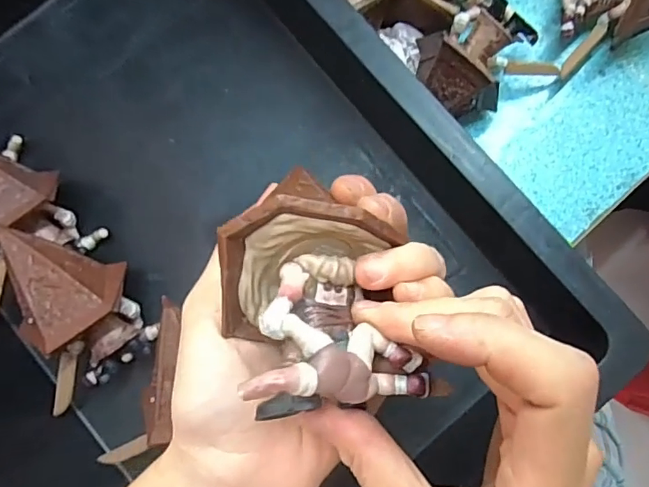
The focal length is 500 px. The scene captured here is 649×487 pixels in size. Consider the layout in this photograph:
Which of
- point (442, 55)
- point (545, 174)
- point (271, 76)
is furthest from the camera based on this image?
point (271, 76)

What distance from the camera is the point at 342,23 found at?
268 millimetres

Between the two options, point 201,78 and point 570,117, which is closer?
point 570,117

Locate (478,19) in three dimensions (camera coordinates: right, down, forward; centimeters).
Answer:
(9.7, -13.9, 30.0)

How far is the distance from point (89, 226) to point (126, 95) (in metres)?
0.095

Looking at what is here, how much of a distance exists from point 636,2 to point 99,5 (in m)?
0.366

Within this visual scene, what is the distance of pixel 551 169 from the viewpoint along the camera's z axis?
328 millimetres

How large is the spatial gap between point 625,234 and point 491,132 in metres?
0.786

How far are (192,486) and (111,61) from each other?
0.314 metres

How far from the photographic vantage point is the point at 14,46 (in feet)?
1.297

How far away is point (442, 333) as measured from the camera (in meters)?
0.127

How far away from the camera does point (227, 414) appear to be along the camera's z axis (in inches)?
6.74

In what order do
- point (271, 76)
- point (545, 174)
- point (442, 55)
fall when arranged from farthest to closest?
point (271, 76)
point (545, 174)
point (442, 55)

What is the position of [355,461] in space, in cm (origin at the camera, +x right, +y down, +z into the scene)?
(1.1, 7.1, 16.2)

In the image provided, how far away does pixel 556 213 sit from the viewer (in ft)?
1.060

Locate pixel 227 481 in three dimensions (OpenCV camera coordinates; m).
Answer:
(-0.031, 0.080, 0.174)

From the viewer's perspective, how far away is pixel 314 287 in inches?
6.64

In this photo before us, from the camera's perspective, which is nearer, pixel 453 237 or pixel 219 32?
pixel 453 237

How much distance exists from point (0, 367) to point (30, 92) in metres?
0.197

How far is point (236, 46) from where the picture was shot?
0.373 m

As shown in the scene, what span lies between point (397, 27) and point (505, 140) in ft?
0.347

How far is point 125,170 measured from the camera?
1.215ft

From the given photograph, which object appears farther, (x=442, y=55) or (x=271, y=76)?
(x=271, y=76)
